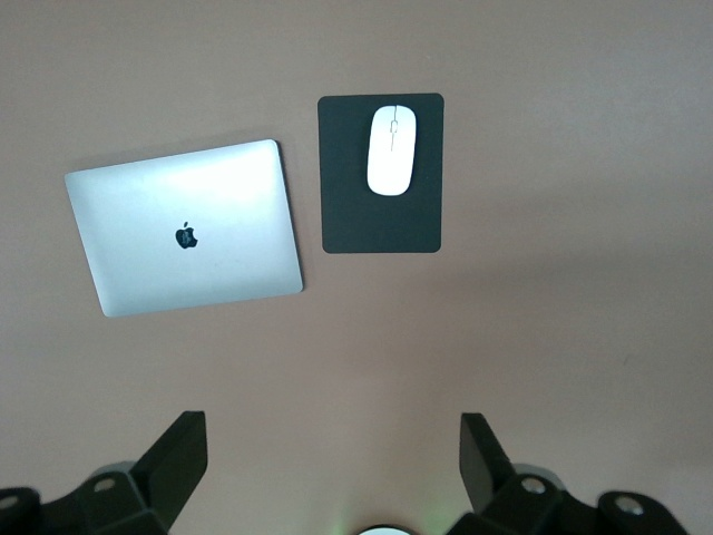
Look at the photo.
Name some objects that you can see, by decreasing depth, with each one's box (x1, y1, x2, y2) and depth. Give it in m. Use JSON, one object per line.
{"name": "silver laptop", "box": [66, 140, 303, 317], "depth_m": 0.597}
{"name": "black mouse pad", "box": [318, 94, 443, 253], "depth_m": 0.594}
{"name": "white computer mouse", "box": [368, 106, 417, 196], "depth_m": 0.548}

